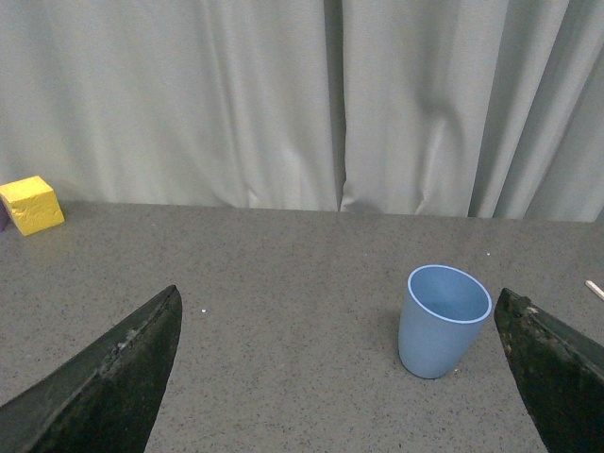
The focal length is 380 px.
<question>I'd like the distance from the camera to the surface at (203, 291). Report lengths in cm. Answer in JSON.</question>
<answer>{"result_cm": 48.9}</answer>
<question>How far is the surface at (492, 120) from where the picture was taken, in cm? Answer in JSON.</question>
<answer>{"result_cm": 60.8}</answer>
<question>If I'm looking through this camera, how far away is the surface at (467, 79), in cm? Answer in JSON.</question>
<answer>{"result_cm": 53.7}</answer>
